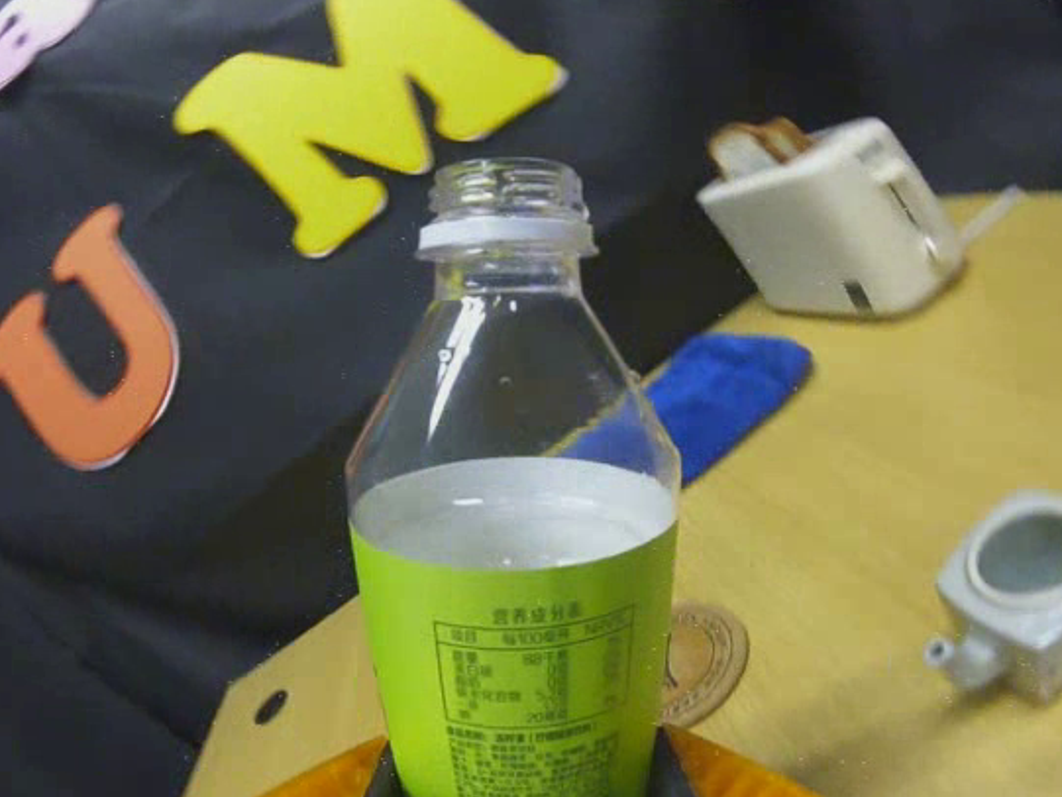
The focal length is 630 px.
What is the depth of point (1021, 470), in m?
0.228
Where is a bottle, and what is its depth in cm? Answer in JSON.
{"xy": [509, 460], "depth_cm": 8.9}
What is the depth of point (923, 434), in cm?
30.5
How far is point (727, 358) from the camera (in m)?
0.510
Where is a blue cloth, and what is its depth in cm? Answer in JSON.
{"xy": [727, 381], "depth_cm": 48.4}
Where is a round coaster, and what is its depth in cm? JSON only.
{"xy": [711, 637], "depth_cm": 28.8}
